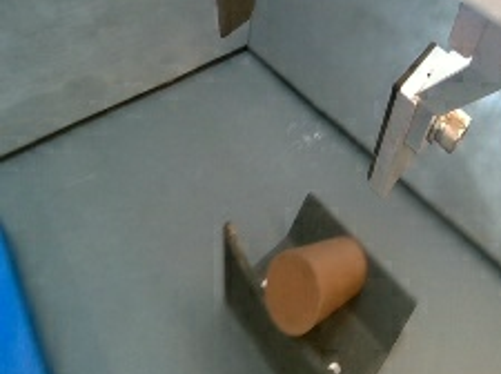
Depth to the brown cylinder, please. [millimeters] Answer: Approx. 219 mm.
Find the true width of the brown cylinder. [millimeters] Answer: Approx. 47 mm.
